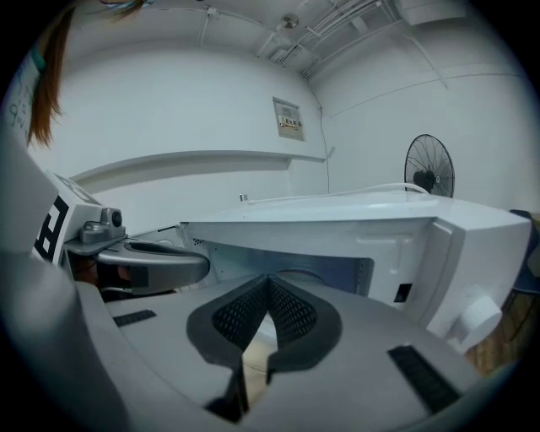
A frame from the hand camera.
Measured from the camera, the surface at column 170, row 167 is 83.0 cm away.
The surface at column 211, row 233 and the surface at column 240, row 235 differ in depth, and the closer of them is the surface at column 240, row 235.
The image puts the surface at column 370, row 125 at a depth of 109.7 cm.
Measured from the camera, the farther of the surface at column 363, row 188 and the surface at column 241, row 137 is the surface at column 363, row 188.
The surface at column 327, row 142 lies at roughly 162.2 cm from the camera.
